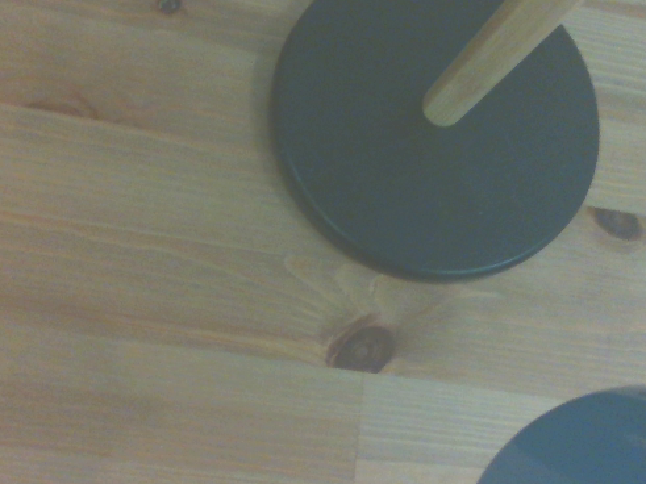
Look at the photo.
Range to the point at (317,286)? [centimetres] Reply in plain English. Relative to the camera, the point at (317,286) sits at a depth of 35.1 cm.
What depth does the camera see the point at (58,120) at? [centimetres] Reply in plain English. The z-distance from the camera to the point at (58,120) is 34.4 cm.
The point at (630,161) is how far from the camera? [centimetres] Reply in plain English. The point at (630,161) is at a depth of 39.6 cm.
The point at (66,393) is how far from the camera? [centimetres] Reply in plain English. The point at (66,393) lies at roughly 32.1 cm from the camera.
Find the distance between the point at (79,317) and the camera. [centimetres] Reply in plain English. Relative to the camera, the point at (79,317) sits at a depth of 32.8 cm.
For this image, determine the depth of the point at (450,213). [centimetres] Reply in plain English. From where the picture was taken, the point at (450,213) is about 35.4 cm away.
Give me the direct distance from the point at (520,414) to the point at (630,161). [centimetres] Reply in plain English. Measured point to point, the point at (520,414) and the point at (630,161) are 13.8 cm apart.
